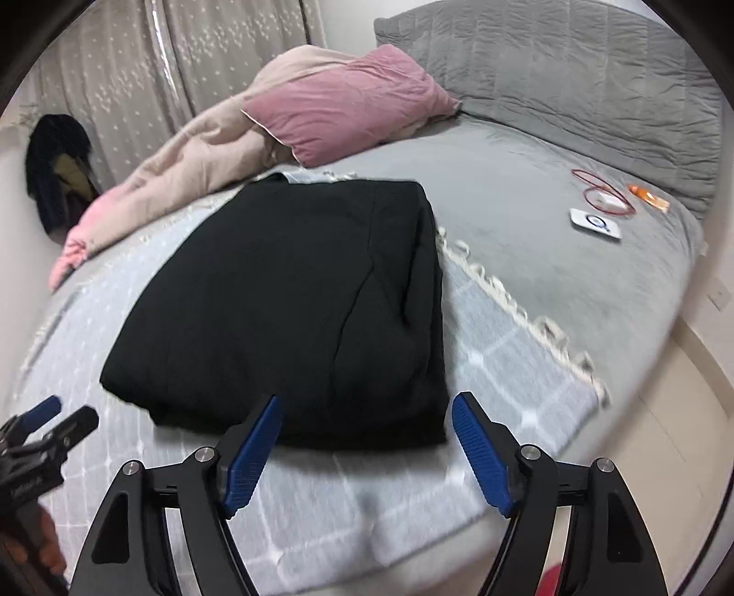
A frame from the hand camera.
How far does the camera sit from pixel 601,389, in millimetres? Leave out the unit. 167
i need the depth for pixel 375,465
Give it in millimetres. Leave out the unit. 182
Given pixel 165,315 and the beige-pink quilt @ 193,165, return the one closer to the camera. pixel 165,315
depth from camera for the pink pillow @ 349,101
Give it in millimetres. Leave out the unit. 648
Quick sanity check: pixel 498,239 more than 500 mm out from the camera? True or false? False
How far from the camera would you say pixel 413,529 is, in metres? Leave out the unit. 0.144
